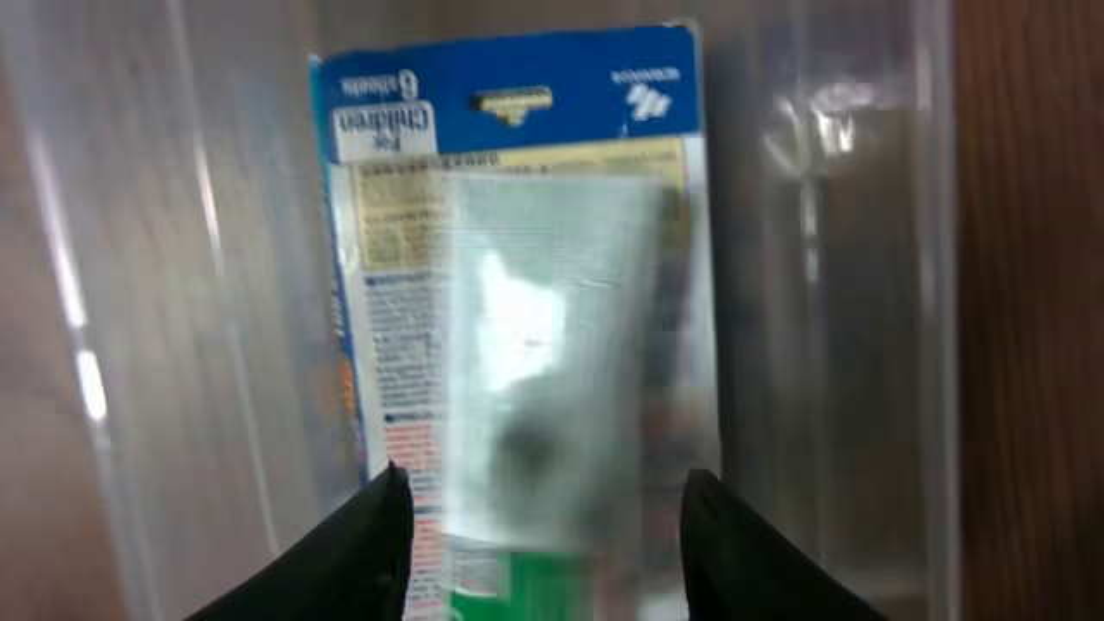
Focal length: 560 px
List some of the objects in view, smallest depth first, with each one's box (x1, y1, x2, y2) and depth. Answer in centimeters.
1. blue and white package: [312, 24, 719, 619], 13.9 cm
2. clear plastic bin: [0, 0, 959, 619], 17.4 cm

